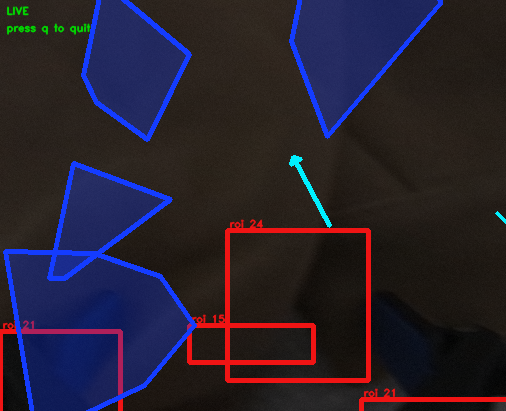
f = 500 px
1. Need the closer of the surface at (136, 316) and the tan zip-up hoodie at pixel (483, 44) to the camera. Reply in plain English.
Between the surface at (136, 316) and the tan zip-up hoodie at pixel (483, 44), the one that comes first in depth is the surface at (136, 316).
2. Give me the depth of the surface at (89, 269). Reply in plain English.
The distance from the camera to the surface at (89, 269) is 0.130 m.
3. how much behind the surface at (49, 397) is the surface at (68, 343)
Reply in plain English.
In this image, the surface at (68, 343) is behind the surface at (49, 397) by roughly 0.027 m.
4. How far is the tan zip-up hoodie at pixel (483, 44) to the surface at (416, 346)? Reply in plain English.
A straight line from the tan zip-up hoodie at pixel (483, 44) to the surface at (416, 346) would be 0.134 m long.
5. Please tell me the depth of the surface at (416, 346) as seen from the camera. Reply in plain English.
The range from the camera to the surface at (416, 346) is 0.104 m.
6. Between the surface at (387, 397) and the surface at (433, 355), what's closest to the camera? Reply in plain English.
In the depth comparison of the surface at (387, 397) and the surface at (433, 355), the closer one is the surface at (433, 355).
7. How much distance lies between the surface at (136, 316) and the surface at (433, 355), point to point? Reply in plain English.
Taking depth into account, the surface at (136, 316) and the surface at (433, 355) are 0.077 m apart.
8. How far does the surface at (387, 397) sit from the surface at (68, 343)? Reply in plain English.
Measured point to point, the surface at (68, 343) and the surface at (387, 397) are 0.103 m apart.
